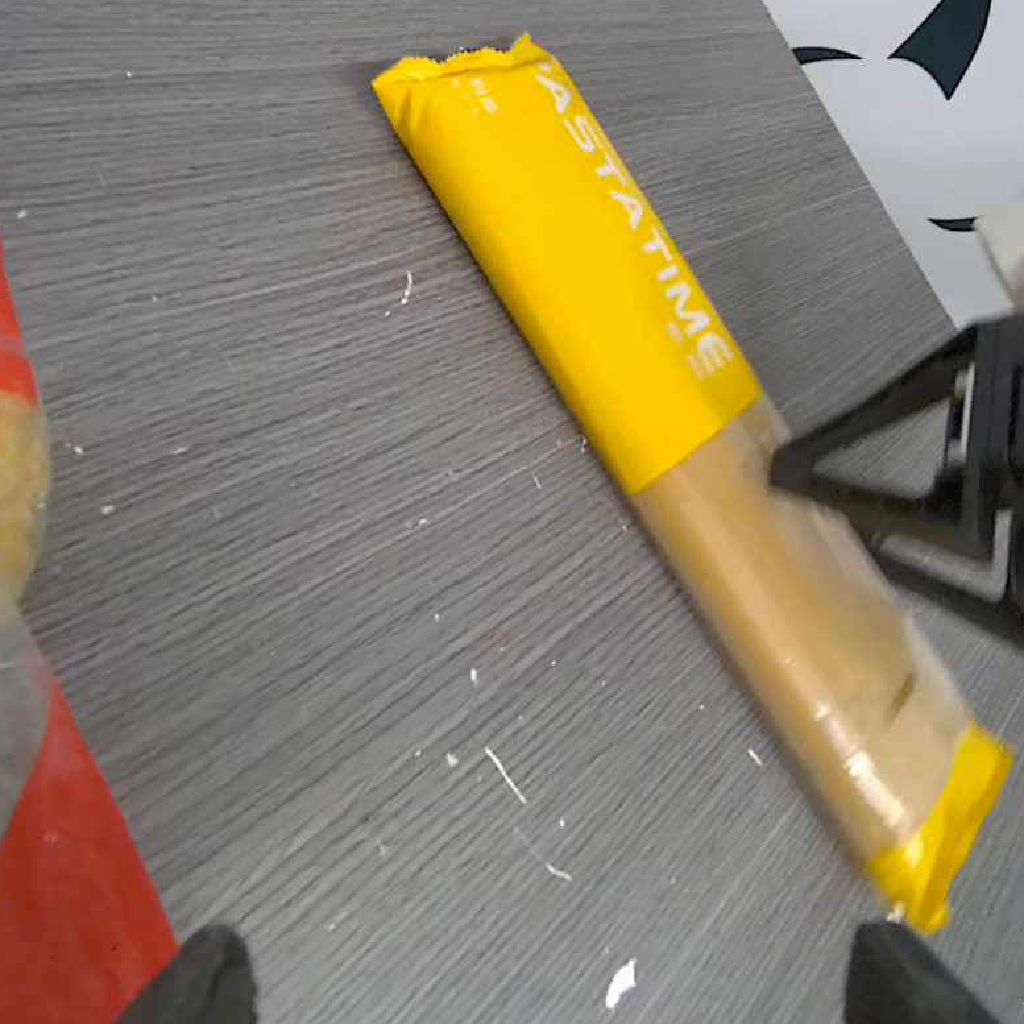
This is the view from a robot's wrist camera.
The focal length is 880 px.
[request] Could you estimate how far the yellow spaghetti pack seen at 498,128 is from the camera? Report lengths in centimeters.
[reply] 27.8
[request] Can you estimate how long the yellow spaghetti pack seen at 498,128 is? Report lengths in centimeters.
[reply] 29.3
